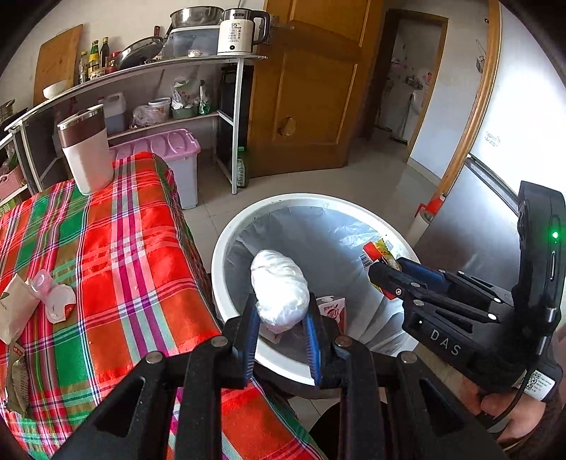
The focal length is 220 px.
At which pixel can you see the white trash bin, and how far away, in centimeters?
(226, 247), 21.6 centimeters

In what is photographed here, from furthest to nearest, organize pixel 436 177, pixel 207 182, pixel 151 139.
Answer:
pixel 436 177 → pixel 207 182 → pixel 151 139

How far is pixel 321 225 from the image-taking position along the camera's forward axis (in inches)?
12.41

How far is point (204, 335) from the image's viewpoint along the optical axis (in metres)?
0.15

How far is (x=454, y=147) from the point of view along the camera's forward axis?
1.53 metres

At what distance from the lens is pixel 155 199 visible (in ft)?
0.86

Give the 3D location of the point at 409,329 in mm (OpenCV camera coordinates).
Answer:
(69, 46, 95)

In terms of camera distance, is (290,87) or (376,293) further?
(290,87)

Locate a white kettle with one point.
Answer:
(235, 32)

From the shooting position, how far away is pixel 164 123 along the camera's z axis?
87.7cm

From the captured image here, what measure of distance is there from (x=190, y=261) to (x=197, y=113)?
1084 mm

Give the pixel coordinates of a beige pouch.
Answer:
(12, 312)

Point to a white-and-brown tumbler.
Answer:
(86, 151)

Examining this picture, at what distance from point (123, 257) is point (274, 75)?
110.6 centimetres

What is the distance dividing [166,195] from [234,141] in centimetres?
75.5

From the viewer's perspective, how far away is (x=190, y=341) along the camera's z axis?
147 millimetres

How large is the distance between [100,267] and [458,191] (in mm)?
797

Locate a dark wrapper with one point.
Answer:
[15,381]

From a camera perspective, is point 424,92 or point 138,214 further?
point 424,92

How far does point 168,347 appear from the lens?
0.463ft

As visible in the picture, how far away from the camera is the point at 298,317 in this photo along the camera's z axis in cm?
10.4

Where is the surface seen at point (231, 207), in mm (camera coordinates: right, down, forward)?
(-244, -182, 1070)
